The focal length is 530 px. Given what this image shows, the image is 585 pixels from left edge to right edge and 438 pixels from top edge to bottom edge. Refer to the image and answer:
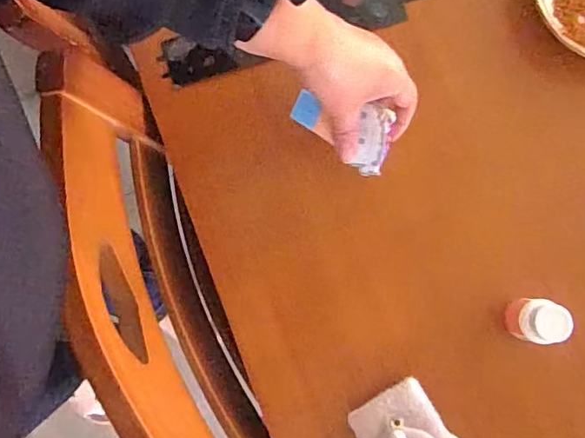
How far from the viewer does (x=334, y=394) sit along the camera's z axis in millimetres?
481

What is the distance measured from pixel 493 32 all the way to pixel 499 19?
14 mm

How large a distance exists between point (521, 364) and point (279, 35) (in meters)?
0.36

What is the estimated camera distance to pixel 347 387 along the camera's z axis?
48.1cm

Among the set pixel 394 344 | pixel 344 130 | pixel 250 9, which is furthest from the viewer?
pixel 394 344

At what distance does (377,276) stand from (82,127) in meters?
0.29

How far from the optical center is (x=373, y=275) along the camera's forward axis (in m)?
0.50

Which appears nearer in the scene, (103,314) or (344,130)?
(103,314)

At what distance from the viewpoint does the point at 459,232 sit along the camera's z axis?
50.5 centimetres

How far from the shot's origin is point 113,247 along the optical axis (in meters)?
0.43

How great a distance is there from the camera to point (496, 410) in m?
0.48

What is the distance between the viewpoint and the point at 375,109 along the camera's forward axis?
0.45 metres

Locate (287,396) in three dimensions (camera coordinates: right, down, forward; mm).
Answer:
(-4, 158, 484)

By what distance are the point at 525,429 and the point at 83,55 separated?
0.49 meters

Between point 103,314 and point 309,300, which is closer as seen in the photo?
point 103,314

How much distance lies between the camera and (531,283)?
0.49 metres

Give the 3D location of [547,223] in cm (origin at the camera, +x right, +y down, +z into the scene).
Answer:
(24.0, 0.4, 50.0)

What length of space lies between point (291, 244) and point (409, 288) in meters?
0.12

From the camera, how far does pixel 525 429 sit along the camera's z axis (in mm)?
476

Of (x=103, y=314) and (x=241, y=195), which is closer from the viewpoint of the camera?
(x=103, y=314)

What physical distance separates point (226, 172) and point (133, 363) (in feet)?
0.65

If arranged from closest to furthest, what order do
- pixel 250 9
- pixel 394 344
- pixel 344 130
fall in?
pixel 250 9 < pixel 344 130 < pixel 394 344

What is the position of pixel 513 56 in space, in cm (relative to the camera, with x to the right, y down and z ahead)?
(21.6, -15.9, 51.3)
